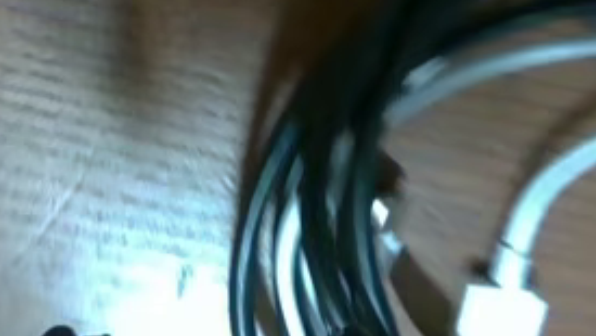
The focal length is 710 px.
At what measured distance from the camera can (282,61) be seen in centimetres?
12.6

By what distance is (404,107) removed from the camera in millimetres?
130

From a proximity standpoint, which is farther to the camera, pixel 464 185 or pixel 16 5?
pixel 464 185

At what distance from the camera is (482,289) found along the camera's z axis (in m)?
0.146

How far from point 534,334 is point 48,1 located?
0.377ft

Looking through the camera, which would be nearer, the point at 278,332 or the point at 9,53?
the point at 9,53

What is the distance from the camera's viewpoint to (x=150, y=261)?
137 millimetres

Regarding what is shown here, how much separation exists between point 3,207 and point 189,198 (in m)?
0.036

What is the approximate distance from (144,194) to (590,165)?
84 millimetres

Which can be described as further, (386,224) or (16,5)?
(386,224)

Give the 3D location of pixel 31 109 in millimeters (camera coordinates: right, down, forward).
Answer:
(-49, -11, 124)

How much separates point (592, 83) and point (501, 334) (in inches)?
2.09

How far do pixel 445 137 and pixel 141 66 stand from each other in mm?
57

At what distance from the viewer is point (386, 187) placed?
0.136 metres

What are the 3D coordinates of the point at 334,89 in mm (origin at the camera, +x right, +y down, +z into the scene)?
(6, -14, 125)

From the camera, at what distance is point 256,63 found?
0.412 feet

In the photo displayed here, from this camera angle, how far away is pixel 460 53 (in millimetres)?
128

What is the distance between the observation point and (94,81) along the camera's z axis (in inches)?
4.86

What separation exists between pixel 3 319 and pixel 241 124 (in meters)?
0.063

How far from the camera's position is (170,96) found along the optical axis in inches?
4.96

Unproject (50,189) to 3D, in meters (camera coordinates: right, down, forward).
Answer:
(-0.047, 0.004, 0.130)
